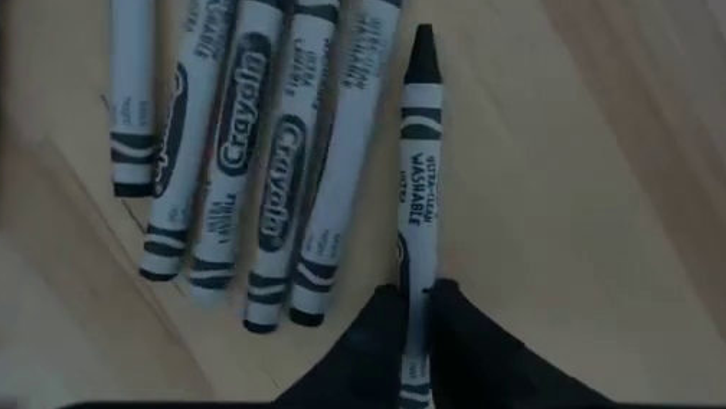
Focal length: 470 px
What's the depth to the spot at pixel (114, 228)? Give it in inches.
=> Around 4.3 inches
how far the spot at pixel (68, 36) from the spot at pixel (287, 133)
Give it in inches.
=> Around 2.1 inches
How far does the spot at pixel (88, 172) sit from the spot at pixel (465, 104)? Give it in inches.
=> Around 3.4 inches
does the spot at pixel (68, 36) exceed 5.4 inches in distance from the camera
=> No
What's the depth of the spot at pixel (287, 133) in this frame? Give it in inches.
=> Around 3.8 inches
